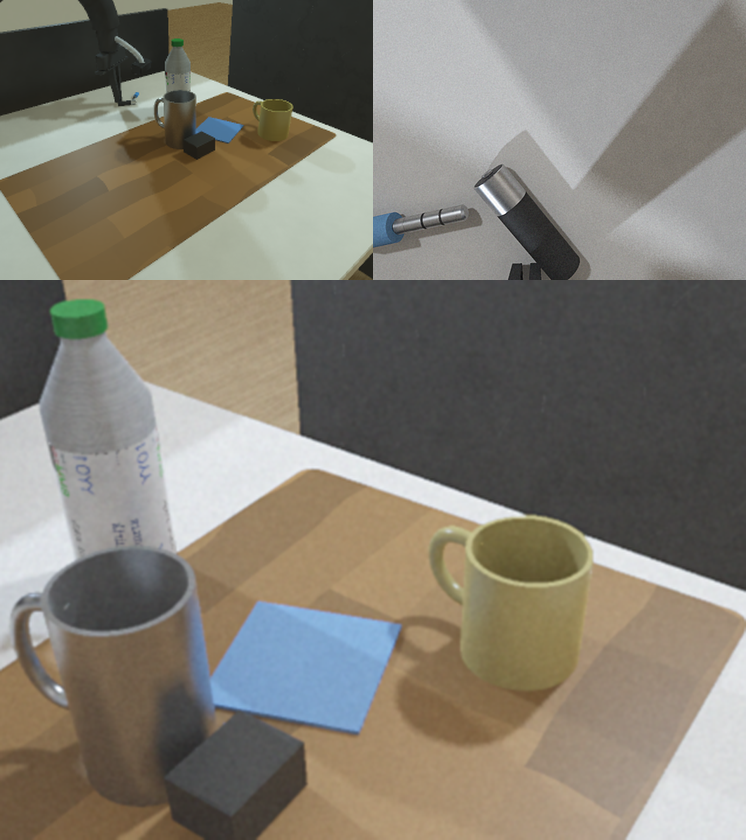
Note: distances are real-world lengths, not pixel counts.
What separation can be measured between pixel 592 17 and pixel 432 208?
0.098 m

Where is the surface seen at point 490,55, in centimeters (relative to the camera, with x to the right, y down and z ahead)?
(-2.5, -3.1, 10.8)

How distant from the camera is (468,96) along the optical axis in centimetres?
11.2

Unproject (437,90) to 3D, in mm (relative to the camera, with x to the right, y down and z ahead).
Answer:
(-46, -19, 111)

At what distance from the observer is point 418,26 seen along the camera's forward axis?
106 millimetres

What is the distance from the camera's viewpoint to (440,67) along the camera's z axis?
0.359ft

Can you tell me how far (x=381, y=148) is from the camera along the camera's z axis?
11.7 cm

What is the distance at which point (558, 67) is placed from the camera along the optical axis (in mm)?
109

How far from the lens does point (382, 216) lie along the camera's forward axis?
116 mm

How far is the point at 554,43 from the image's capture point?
107 mm

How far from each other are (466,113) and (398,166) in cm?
3.6

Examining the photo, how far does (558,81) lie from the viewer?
0.363 feet

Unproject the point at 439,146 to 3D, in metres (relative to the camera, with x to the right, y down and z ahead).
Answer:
(-0.047, 0.002, 0.117)

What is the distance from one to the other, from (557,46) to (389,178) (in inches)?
3.36

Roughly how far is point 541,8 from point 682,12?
0.161 ft

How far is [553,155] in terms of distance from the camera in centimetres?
11.7
